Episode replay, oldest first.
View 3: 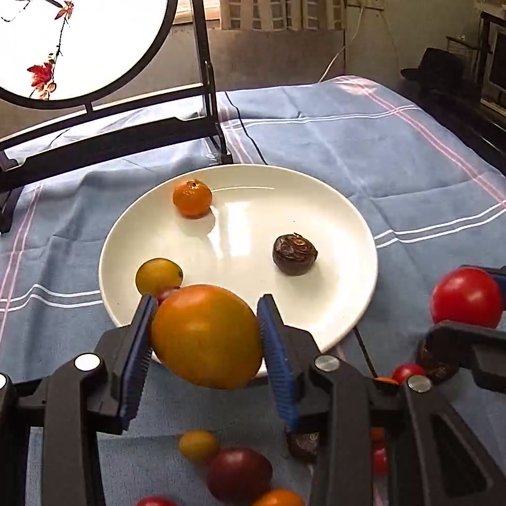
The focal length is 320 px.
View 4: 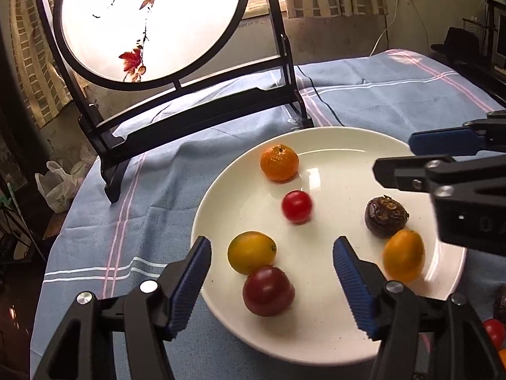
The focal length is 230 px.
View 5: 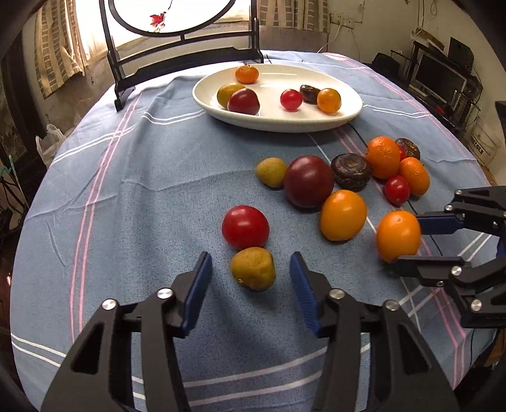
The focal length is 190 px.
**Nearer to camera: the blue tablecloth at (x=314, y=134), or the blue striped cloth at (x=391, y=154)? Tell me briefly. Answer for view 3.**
I'd say the blue striped cloth.

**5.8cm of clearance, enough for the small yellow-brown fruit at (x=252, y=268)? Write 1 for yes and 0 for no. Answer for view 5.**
1

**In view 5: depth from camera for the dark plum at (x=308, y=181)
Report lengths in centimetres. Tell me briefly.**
13.2cm from the camera.

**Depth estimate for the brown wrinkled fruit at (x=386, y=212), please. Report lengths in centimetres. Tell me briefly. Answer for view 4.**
Approximately 18.5cm.

